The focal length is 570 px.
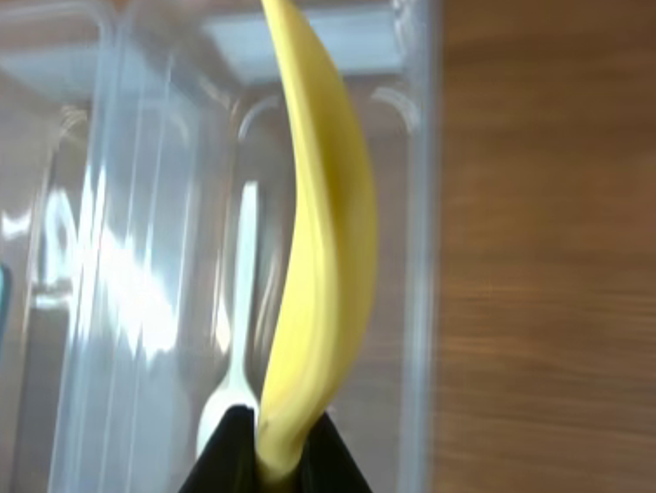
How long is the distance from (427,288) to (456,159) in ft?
0.22

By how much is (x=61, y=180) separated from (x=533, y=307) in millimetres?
287

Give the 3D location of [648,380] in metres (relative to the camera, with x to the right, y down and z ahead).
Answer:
(0.135, 0.057, 0.254)

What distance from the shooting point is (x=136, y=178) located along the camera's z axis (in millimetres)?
332

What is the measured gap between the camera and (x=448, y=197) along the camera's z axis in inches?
11.26

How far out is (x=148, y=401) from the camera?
0.31 metres

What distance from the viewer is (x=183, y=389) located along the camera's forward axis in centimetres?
30.9

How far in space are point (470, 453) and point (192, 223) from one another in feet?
0.61

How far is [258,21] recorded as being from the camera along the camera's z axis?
0.25m

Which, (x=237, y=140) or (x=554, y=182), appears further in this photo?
(x=237, y=140)

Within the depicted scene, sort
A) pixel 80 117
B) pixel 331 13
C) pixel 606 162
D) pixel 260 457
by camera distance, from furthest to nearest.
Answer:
1. pixel 80 117
2. pixel 606 162
3. pixel 331 13
4. pixel 260 457

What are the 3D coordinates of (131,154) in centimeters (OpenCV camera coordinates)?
(-12.1, -5.6, 33.5)

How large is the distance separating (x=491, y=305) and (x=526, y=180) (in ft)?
0.20

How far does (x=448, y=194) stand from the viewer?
11.27 inches

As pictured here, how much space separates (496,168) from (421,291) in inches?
2.76

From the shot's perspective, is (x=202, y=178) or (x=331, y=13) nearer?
(x=331, y=13)

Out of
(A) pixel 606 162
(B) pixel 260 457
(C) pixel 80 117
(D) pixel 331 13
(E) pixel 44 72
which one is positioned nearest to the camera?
(B) pixel 260 457

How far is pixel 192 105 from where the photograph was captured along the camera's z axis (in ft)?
1.07

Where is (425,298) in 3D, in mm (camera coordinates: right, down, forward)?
(47, 25, 281)

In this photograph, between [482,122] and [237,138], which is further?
[237,138]

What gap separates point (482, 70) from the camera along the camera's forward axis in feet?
0.95

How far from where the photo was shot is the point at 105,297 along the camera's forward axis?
0.33 meters

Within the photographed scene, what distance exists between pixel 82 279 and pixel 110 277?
0.02 meters
